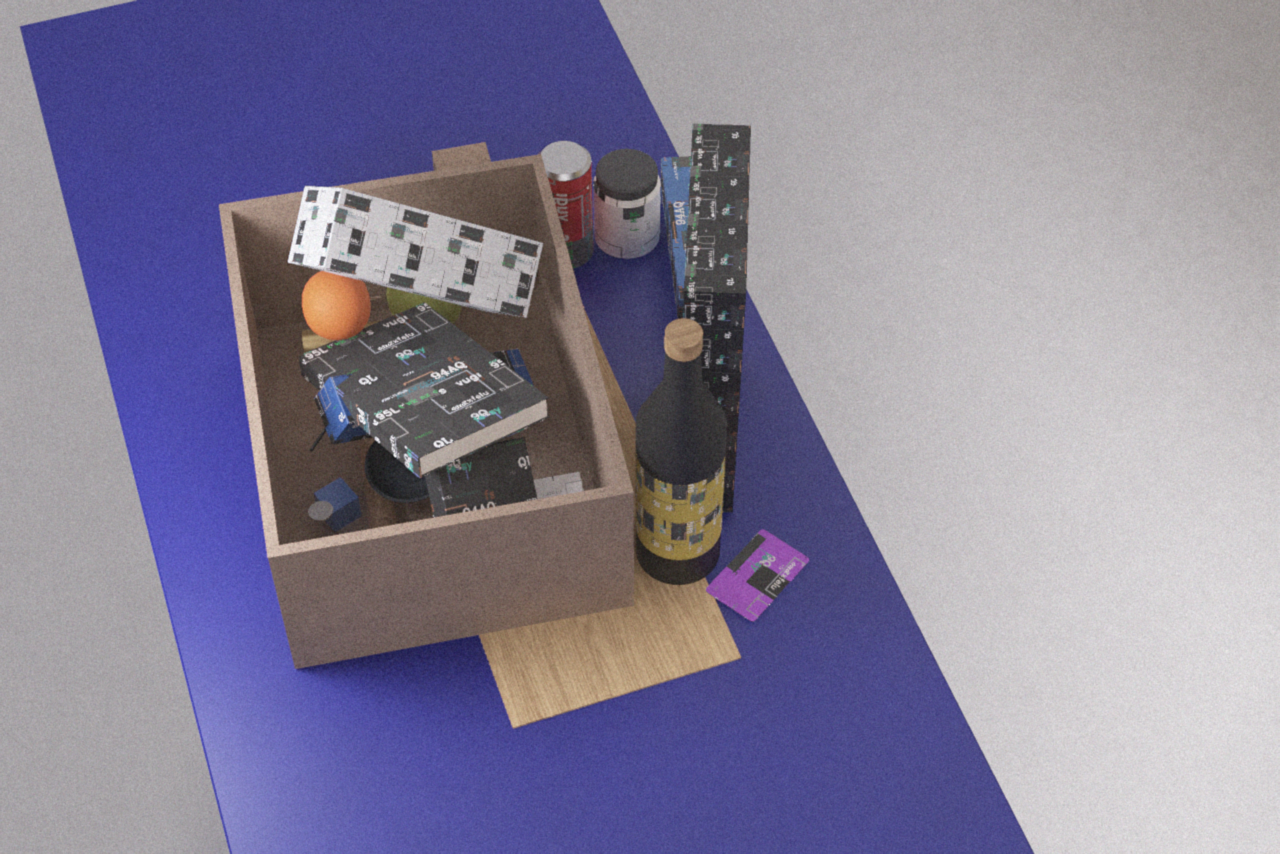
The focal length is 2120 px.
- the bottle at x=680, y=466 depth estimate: 1.74 meters
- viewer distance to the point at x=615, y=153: 2.08 meters
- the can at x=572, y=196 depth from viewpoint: 2.03 meters
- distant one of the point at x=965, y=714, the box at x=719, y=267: the point at x=965, y=714
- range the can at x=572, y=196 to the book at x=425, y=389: 0.30 meters
